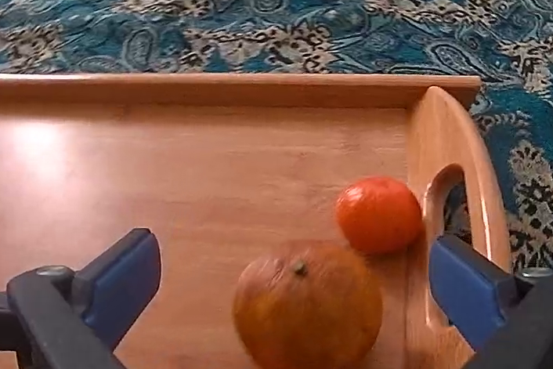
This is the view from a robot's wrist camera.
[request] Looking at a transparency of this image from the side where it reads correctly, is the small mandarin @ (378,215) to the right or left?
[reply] Right.
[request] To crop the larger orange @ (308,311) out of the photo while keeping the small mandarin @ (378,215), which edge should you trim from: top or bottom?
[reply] Bottom.
